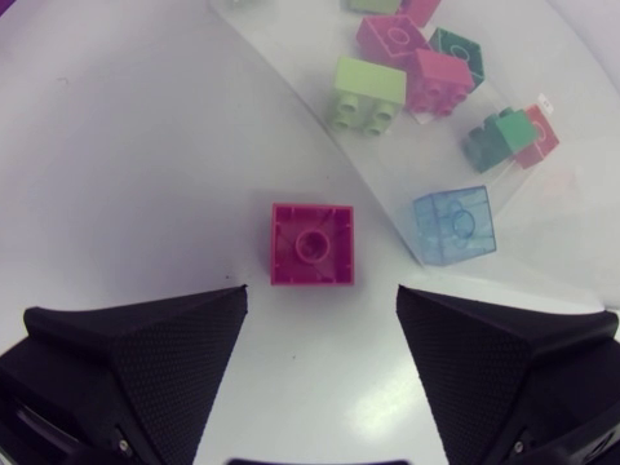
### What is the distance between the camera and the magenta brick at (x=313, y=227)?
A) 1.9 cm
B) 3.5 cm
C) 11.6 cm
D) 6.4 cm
C

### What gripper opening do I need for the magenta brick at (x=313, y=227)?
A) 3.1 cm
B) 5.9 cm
A

